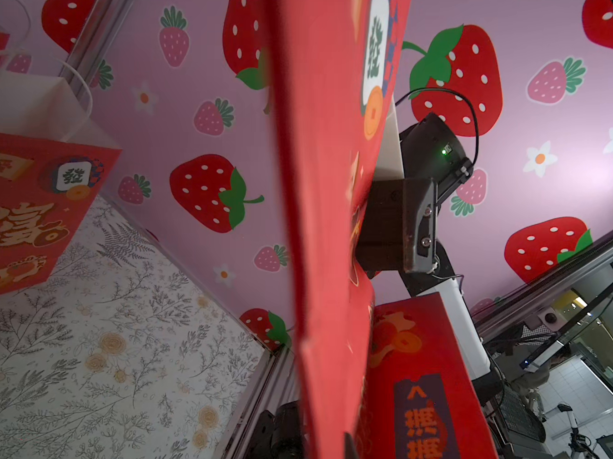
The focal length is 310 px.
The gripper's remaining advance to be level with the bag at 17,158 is 9.9 inches.
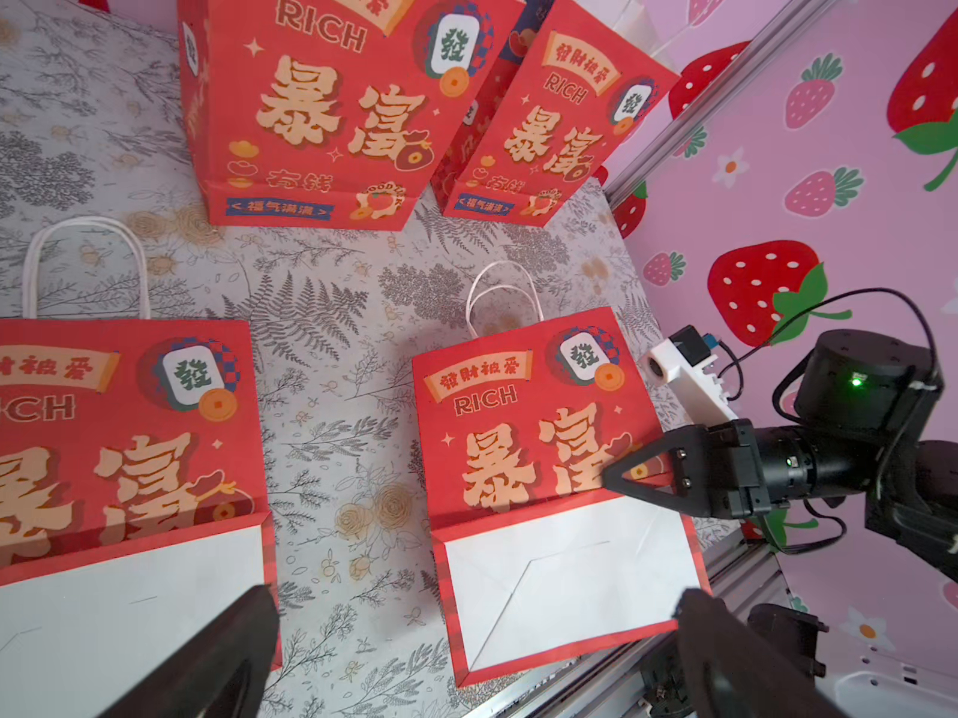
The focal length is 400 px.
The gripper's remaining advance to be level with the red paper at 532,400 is 9.0 inches.
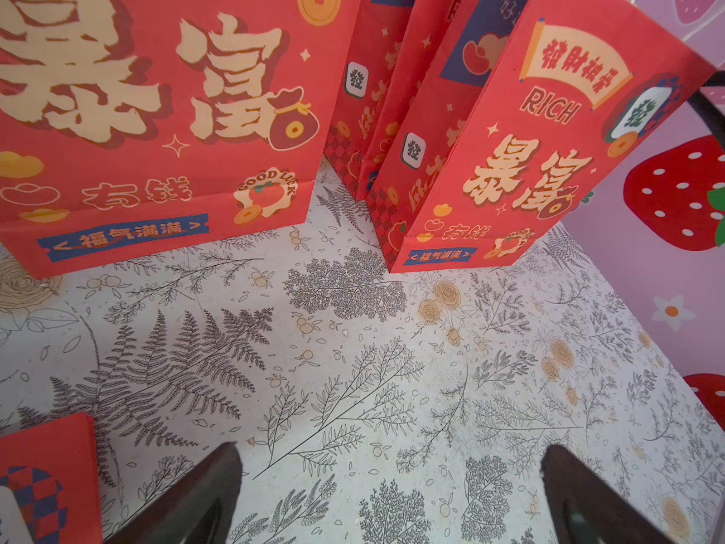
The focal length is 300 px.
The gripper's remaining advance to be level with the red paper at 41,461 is 1.8 inches.
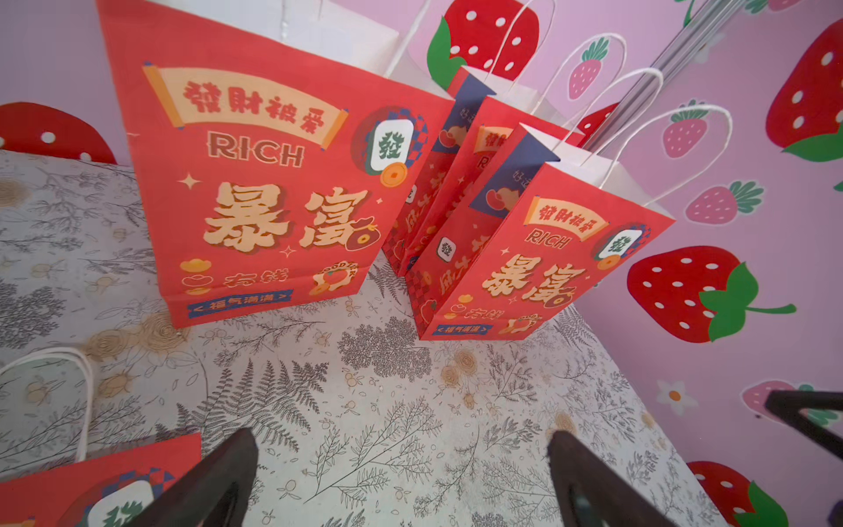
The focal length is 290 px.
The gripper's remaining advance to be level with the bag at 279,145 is 5.9 inches.
